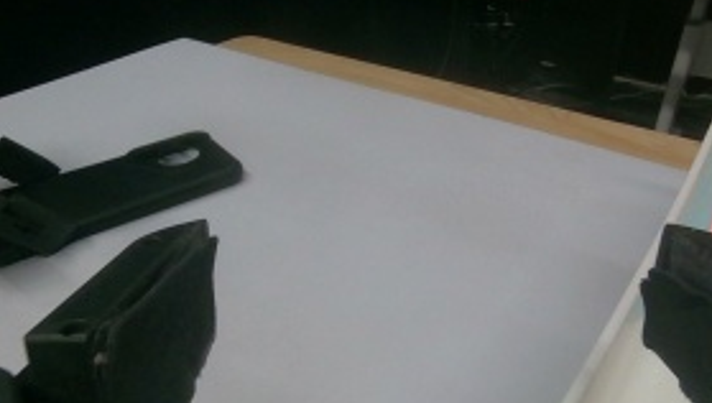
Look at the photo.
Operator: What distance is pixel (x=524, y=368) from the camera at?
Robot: 10 inches
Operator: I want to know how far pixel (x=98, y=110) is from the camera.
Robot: 20 inches
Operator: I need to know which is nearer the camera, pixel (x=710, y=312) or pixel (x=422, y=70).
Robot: Pixel (x=710, y=312)
